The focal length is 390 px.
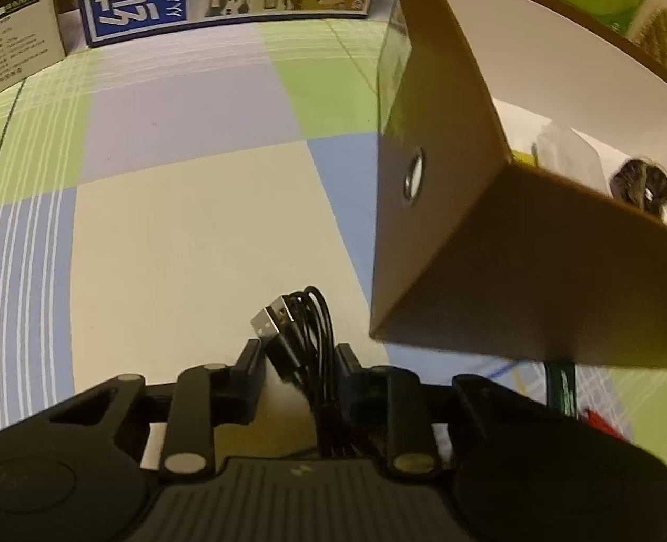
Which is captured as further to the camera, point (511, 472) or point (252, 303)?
point (252, 303)

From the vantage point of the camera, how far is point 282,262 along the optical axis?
0.198m

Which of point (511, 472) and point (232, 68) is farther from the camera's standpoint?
point (232, 68)

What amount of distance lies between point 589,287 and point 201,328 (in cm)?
16.5

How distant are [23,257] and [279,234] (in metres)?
0.146

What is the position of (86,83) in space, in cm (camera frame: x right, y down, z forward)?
(-19.2, -14.7, 23.7)

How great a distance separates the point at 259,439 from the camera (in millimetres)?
155

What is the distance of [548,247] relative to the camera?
0.105m

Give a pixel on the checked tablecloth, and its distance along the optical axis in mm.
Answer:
(183,216), 199 mm

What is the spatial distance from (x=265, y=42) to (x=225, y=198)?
7.10 inches

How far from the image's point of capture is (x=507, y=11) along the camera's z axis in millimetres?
240

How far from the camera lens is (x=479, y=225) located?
103 millimetres

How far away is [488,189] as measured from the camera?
9.1 cm

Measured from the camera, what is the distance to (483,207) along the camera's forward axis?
97 millimetres

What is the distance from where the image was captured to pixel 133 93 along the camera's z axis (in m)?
0.239

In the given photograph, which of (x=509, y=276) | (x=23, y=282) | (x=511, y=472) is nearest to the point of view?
(x=511, y=472)

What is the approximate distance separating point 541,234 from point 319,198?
0.143m

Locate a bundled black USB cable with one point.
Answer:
(303,337)

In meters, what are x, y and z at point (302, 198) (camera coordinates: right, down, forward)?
(-0.017, -0.041, 0.220)
